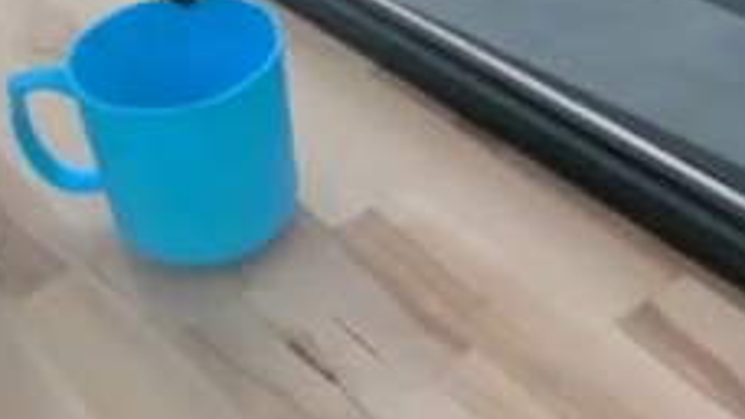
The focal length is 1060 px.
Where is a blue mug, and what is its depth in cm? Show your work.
Position in the image: (171, 76)
Endpoints: (138, 5), (167, 262)
Span in the image = √((167 - 138)² + (262 - 5)²) = 259 px
True span ≈ 10.9 cm
Depth = focal length × true span / span in the image = 1060 × 10.9 / 259 = 44.6 cm
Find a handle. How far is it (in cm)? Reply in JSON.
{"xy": [70, 178], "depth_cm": 47.0}
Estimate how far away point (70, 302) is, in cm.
45.5
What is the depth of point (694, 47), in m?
1.95
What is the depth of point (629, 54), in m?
1.96
